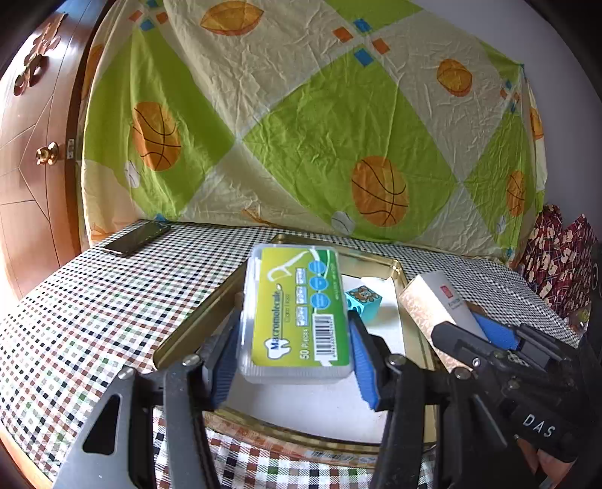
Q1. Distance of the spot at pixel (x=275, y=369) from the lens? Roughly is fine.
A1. From where the picture was taken, the spot at pixel (x=275, y=369) is about 9 centimeters away.

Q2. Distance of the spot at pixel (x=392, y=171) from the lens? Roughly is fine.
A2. From where the picture was taken, the spot at pixel (x=392, y=171) is about 45 centimeters away.

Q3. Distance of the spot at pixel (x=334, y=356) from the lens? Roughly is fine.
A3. From where the picture was taken, the spot at pixel (x=334, y=356) is about 9 centimeters away.

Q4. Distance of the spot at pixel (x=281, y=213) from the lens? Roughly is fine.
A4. From where the picture was taken, the spot at pixel (x=281, y=213) is about 51 centimeters away.

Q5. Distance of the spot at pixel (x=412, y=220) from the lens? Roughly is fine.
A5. From where the picture was taken, the spot at pixel (x=412, y=220) is about 51 centimeters away.

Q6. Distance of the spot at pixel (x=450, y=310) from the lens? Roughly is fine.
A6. From where the picture was taken, the spot at pixel (x=450, y=310) is about 12 centimeters away.

